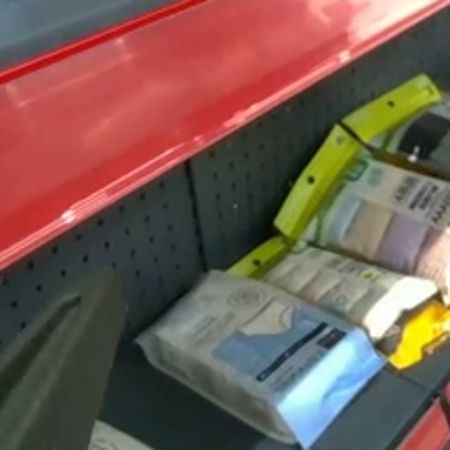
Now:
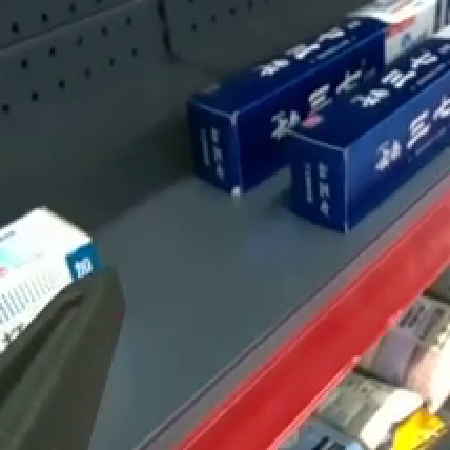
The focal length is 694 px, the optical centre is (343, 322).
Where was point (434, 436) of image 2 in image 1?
[449, 331]
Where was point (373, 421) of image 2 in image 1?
[379, 306]
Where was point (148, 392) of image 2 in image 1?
out of view
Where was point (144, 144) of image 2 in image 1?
out of view
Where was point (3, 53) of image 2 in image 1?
out of view
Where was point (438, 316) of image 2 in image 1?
out of view
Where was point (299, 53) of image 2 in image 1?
out of view
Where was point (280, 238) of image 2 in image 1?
out of view
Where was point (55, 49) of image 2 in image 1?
out of view
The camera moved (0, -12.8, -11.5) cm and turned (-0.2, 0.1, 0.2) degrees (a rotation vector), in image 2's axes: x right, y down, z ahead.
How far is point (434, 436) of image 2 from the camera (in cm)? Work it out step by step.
Same point in image 1: (449, 331)
Lens distortion: small
Without the rotation = (449, 331) rotated by (0.2, -0.1, -0.2) degrees = (448, 328)
Parallax in y = 328 - 436 = -108 px
Pixels from centre = 328 - 322 = 6 px
Depth = (focal length * move down - pixels from centre * move ahead) / parallax = (694 * (-12.8) - 6 * (-11.5)) / (-108) = (-8883.2 - (-69)) / (-108) = -8814.2 / (-108) = 81.6 cm
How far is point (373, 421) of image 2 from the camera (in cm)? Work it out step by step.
Same point in image 1: (379, 306)
Lens distortion: small
Without the rotation = (379, 306) rotated by (0.2, -0.1, -0.2) degrees = (378, 303)
Parallax in y = 303 - 421 = -118 px
Pixels from centre = 303 - 322 = -19 px
Depth = (focal length * move down - pixels from centre * move ahead) / parallax = (694 * (-12.8) - (-19) * (-11.5)) / (-118) = (-8883.2 - 218.5) / (-118) = -9101.7 / (-118) = 77.1 cm
